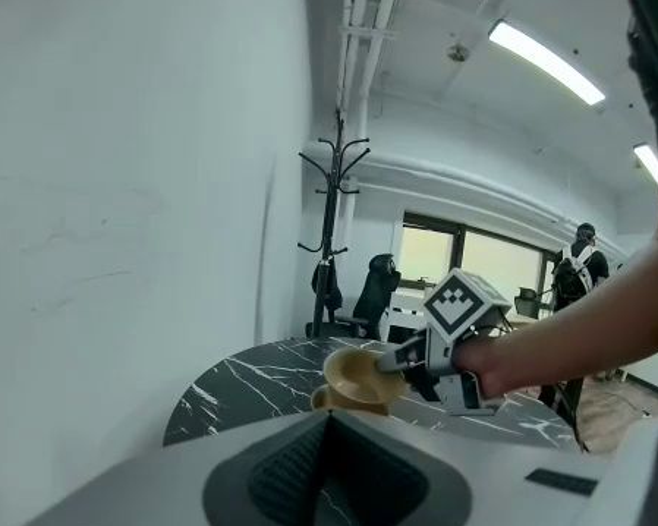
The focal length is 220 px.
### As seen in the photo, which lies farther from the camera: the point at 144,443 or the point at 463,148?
The point at 463,148.

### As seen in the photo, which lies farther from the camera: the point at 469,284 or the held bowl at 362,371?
The held bowl at 362,371.

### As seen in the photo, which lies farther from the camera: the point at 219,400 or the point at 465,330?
The point at 219,400.

